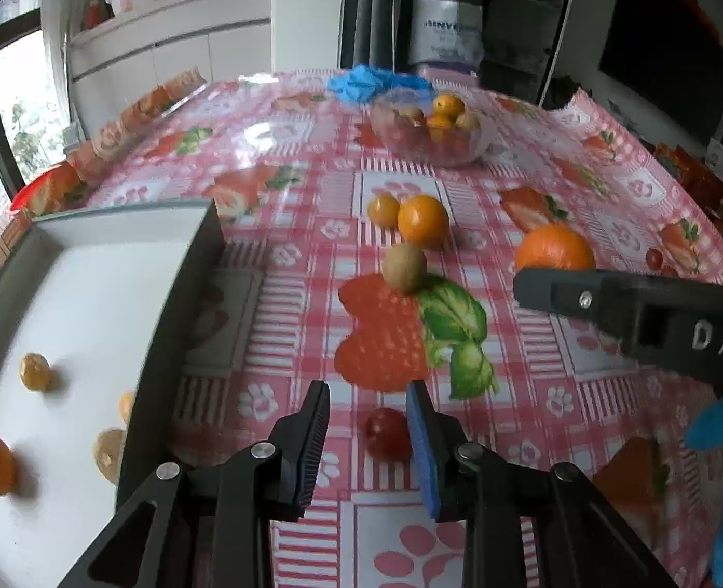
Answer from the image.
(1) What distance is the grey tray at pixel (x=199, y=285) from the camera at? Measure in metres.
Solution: 0.164 metres
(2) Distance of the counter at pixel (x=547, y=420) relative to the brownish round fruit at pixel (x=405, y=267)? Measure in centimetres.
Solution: 11.2 centimetres
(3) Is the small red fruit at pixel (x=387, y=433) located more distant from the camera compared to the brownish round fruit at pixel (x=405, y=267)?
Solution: no
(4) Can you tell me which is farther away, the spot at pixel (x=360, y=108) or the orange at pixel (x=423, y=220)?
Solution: the spot at pixel (x=360, y=108)
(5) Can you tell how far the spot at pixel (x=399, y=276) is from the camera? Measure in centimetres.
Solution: 17.1 centimetres
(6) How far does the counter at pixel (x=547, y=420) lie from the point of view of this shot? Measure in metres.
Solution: 0.136 metres
